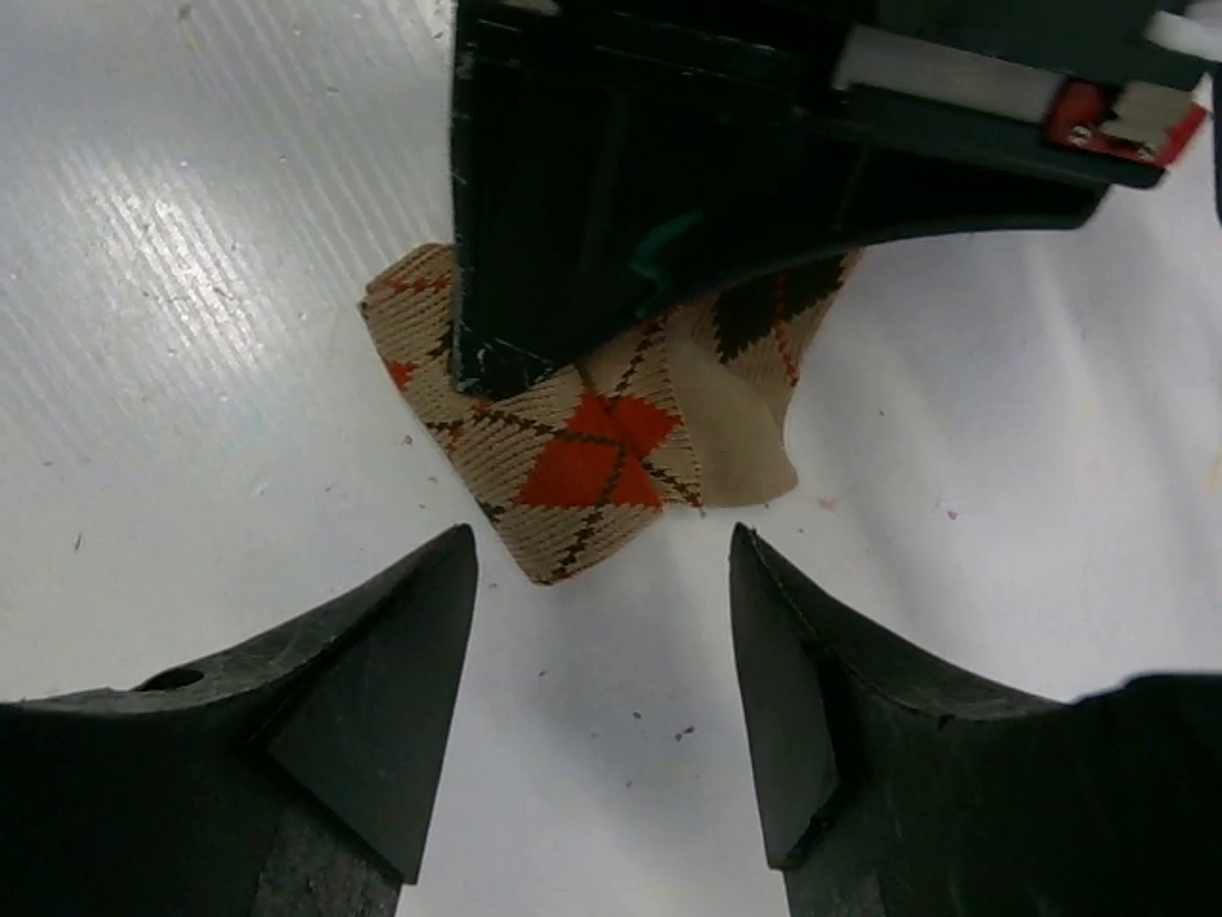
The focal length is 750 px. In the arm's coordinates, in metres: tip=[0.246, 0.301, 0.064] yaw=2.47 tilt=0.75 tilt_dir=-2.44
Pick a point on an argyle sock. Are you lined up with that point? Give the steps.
Argyle sock: pixel (596, 436)
Going straight down, the gripper lands at: (581, 514)
Error right in the image ≈ 0.005 m
Error up in the image ≈ 0.018 m
Image right, in the arm's axes = (cos(yaw), sin(yaw)) = (cos(2.47), sin(2.47)) = (-0.783, 0.622)
Image up, in the arm's axes = (-sin(yaw), cos(yaw)) = (-0.622, -0.783)
Move = error right × image right + error up × image up = 0.005 × (-0.783, 0.622) + 0.018 × (-0.622, -0.783) = (-0.015, -0.011) m
Goal = tip + move = (0.246, 0.301) + (-0.015, -0.011) = (0.231, 0.290) m
Length of the move = √((-0.015)² + (-0.011)²) = 0.019 m
Lined up (within 0.02 m)? 0.019 < 0.02, so yes
